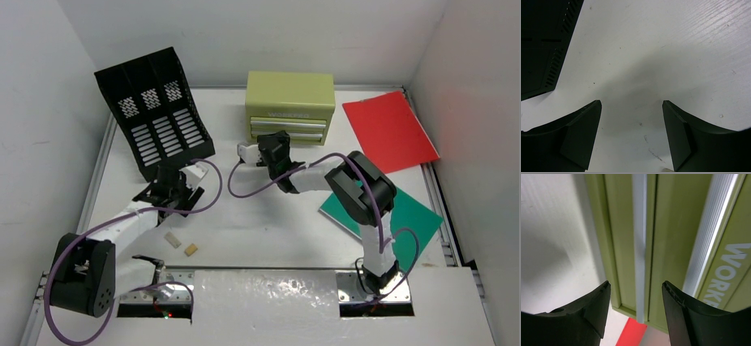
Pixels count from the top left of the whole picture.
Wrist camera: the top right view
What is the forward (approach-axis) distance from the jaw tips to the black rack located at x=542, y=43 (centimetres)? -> 4.9 cm
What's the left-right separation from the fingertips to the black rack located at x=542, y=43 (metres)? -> Left 0.095 m
